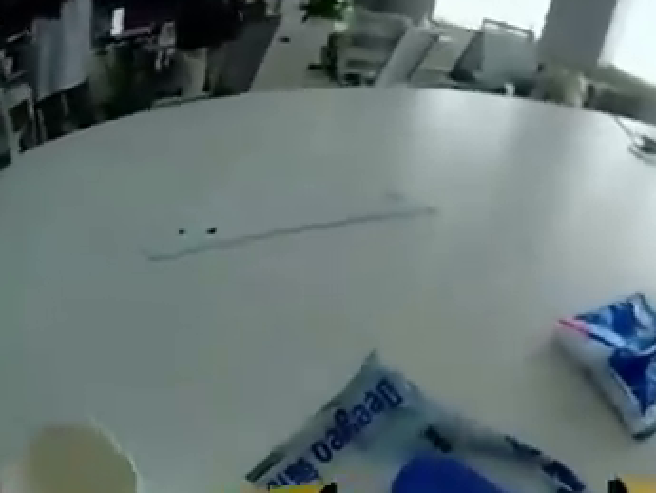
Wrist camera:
does the spot at pixel (231,185) sit closer to the lens than the spot at pixel (421,39) does
Answer yes or no. -> Yes
Tell me the distance between the camera and the spot at pixel (333,431). Measure in mm. -> 190
Based on this photo, what's the distance between the spot at pixel (333,431) and the spot at pixel (655,0)? Measure in mm. -> 2870
The spot at pixel (655,0) nearer to the lens than the spot at pixel (411,174)? Answer yes or no. -> No
Range to the spot at pixel (198,248)? Measure in mm. -> 366
I'd like the distance from the camera to the spot at pixel (265,263). Measure in mm. -> 343
